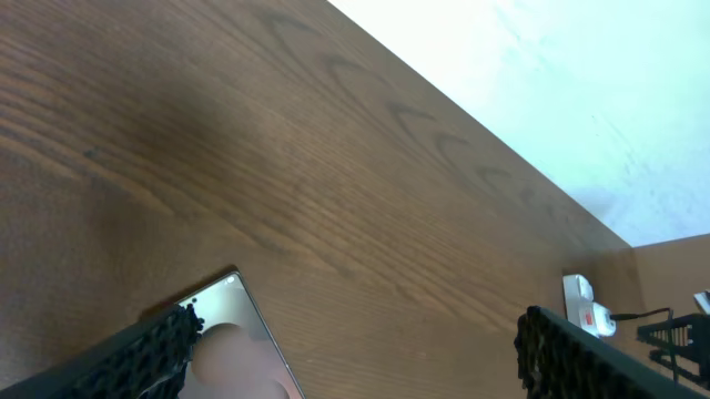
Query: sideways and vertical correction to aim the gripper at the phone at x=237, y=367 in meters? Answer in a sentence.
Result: Depth aside, aligning with the phone at x=237, y=367 needs a move of 0.089 meters left and 0.158 meters down.
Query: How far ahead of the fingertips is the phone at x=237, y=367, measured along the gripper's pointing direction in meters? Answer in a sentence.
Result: In the pointing direction, the distance still to close between the jaws and the phone at x=237, y=367 is 0.114 meters.
